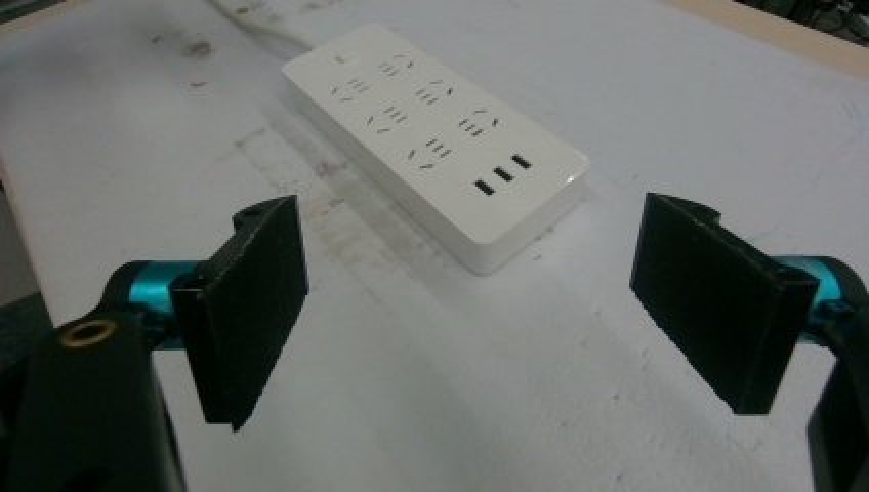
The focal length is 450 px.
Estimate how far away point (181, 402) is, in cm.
21.3
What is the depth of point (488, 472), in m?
0.186
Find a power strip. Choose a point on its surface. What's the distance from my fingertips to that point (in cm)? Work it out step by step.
Where the fingertips would meet: at (469, 271), depth ≈ 11.2 cm
Power strip: at (431, 128), depth ≈ 26.9 cm
Forward = object depth - fingertip depth = 26.9 - 11.2 = 15.7 cm
Right of the fingertips ≈ -1.0 cm
Down from the fingertips ≈ -7.7 cm
Distance = sqrt(forward^2 + right^2 + down^2) = sqrt(15.7^2 + (-1.0)^2 + (-7.7)^2) = 17.5 cm
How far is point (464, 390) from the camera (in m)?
0.207
